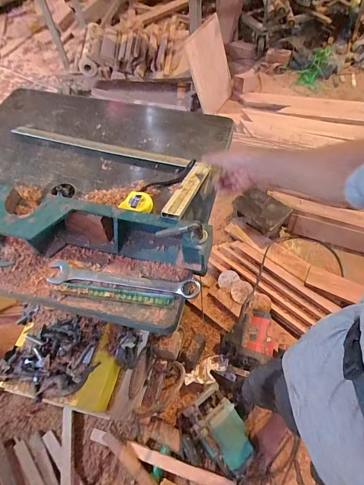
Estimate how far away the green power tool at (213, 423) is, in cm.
106.9
